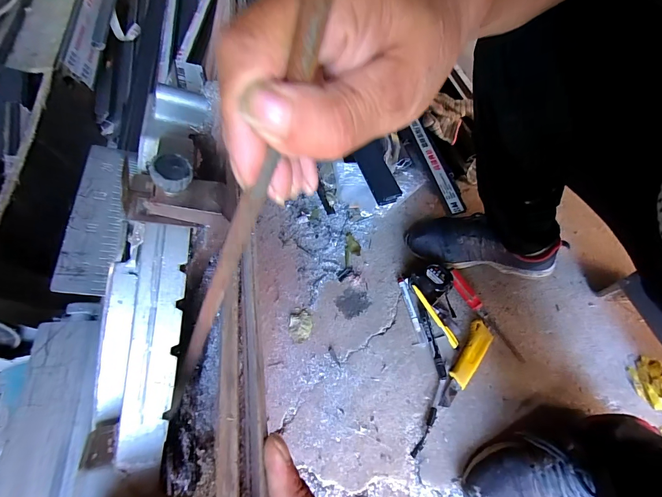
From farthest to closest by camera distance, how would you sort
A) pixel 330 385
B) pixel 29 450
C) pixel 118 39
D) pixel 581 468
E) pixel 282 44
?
pixel 118 39 > pixel 330 385 > pixel 581 468 > pixel 29 450 > pixel 282 44

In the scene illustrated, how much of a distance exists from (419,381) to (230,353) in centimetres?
44.1

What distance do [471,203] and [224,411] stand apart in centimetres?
69.9

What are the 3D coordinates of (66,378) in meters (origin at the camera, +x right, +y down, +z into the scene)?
(-0.252, 0.123, 0.321)

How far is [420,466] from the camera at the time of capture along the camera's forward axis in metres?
0.504

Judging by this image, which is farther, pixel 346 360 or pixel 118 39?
pixel 118 39

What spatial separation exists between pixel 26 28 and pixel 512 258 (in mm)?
1393

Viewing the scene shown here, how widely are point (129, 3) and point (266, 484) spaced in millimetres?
1346

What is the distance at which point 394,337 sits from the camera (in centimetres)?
61.1

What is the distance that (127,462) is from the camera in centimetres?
22.4

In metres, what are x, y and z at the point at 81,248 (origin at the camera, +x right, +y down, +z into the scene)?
(-0.286, 0.000, 0.387)

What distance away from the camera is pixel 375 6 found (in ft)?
0.397

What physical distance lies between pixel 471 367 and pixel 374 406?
177 millimetres

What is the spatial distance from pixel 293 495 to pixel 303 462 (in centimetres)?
36.1

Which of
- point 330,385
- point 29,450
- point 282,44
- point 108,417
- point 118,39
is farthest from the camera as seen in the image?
point 118,39

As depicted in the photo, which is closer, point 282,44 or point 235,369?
point 282,44

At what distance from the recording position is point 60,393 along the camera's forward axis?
0.312 metres

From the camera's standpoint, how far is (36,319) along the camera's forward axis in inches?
17.94

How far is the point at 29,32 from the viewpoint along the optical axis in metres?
0.948

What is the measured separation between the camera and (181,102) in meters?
0.385

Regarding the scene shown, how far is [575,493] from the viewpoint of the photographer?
0.432 m

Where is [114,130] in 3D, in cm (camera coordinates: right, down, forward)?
(-48.5, -26.4, 75.5)

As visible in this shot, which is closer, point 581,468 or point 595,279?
point 581,468
